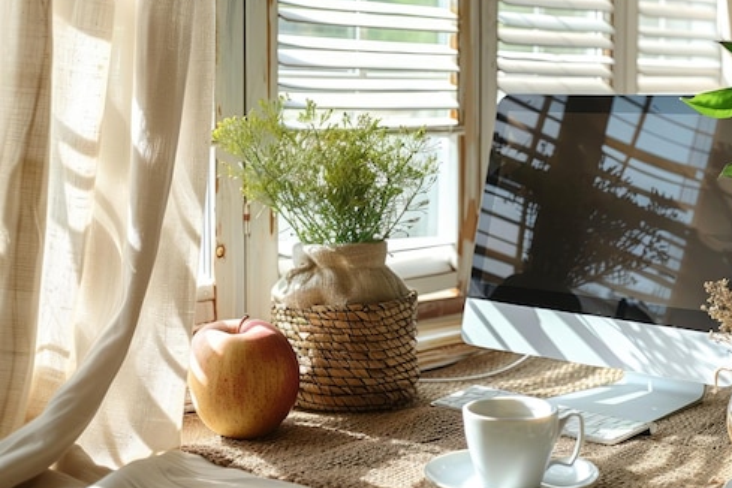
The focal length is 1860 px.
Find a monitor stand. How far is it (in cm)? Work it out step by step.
Position in the image: (635, 397)
Opposite edges: (551, 401), (704, 392)
Apparent size = √((704 − 551)² + (401 − 392)²) = 153 px
True size ≈ 18.8 cm
Distance = focal length × true size / apparent size = 1860 × 18.8 / 153 = 228.5 cm
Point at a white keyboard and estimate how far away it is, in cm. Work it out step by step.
Position in the image: (592, 421)
Opposite edges: (434, 400), (653, 431)
Apparent size = √((653 − 434)² + (431 − 400)²) = 221 px
True size ≈ 25.4 cm
Distance = focal length × true size / apparent size = 1860 × 25.4 / 221 = 213.8 cm
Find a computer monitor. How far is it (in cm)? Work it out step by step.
Position in the image: (615, 241)
Opposite edges: (615, 98), (615, 415)
Apparent size = 415 − 98 = 317 px
True size ≈ 38.7 cm
Distance = focal length × true size / apparent size = 1860 × 38.7 / 317 = 227.1 cm
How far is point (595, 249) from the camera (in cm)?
228.6
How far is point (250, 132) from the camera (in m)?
2.234
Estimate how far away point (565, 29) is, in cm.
306.2
